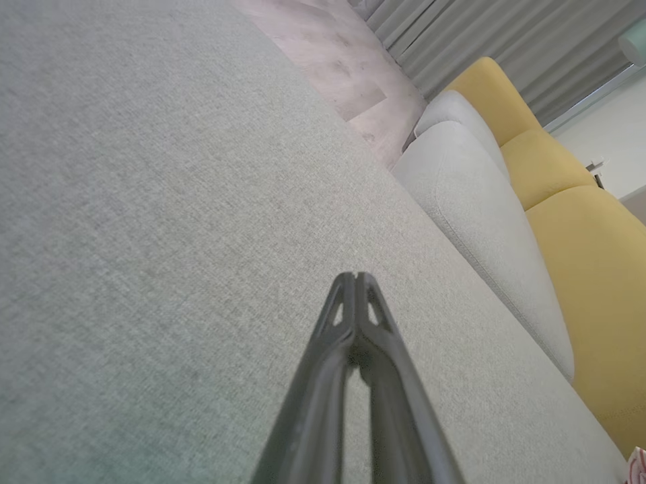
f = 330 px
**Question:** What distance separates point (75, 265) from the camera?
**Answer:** 118 millimeters

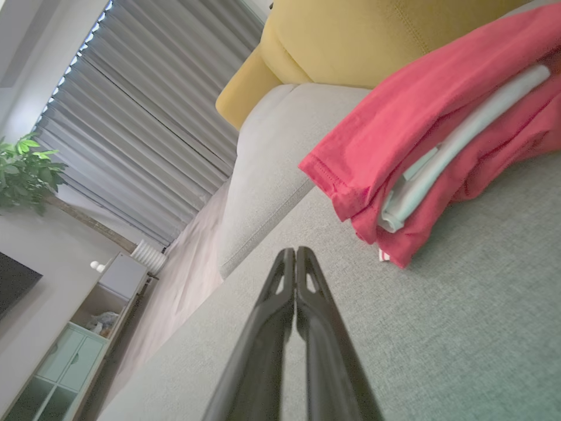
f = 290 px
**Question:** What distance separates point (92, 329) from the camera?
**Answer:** 2345 millimeters

